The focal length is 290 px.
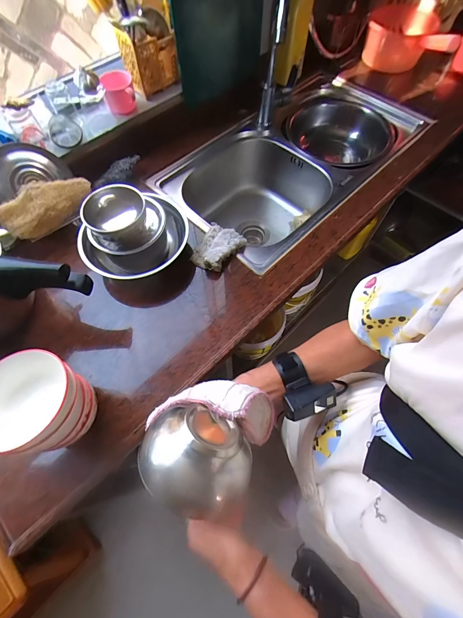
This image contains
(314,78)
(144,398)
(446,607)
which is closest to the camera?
(446,607)

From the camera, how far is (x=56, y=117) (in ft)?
2.200

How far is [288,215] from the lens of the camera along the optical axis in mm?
1001

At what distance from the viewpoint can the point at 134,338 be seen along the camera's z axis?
0.587 metres

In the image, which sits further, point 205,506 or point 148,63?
point 148,63

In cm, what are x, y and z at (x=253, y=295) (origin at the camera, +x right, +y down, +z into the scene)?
(4.5, -2.8, 61.5)

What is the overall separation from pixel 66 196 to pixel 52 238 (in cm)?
11.3

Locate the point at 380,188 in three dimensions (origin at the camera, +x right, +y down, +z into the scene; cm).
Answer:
(39.0, -31.7, 76.4)

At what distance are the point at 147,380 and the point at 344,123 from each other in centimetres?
104.2

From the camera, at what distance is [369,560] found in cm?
24.4

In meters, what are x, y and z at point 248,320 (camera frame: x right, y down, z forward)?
(0.034, 0.024, 0.589)

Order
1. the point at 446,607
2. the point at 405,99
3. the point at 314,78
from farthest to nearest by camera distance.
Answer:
the point at 314,78 → the point at 405,99 → the point at 446,607

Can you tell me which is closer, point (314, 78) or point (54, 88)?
point (54, 88)

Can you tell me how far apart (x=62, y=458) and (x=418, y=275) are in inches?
22.71

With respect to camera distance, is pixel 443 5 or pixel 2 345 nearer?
pixel 2 345

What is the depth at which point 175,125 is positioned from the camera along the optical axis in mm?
845

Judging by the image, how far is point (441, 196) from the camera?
46.65 inches

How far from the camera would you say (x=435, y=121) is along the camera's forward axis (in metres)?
0.874

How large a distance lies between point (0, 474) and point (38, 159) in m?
0.624

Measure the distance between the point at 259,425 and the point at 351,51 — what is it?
1.273m

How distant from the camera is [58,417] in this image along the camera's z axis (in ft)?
1.283

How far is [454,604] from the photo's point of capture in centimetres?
17.6

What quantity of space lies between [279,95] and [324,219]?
1.429ft
